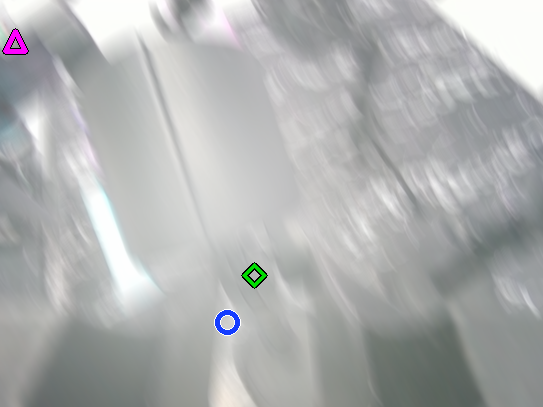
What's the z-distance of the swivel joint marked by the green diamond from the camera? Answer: About 0.124 meters from the camera.
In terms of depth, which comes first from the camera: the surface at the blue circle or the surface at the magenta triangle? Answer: The nearer one is the surface at the magenta triangle.
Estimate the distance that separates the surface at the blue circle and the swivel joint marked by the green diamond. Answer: That's roughly 0.283 meters.
